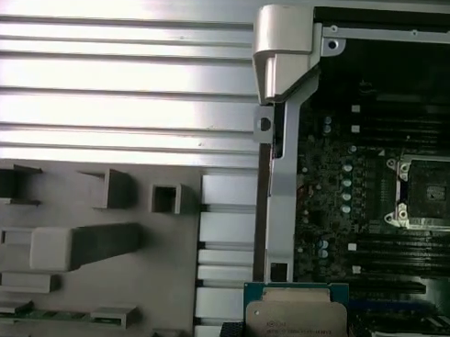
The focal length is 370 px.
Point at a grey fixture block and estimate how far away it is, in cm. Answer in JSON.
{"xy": [60, 249], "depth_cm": 24.0}
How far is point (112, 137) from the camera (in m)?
0.393
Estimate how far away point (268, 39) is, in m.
0.223
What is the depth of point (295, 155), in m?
0.234
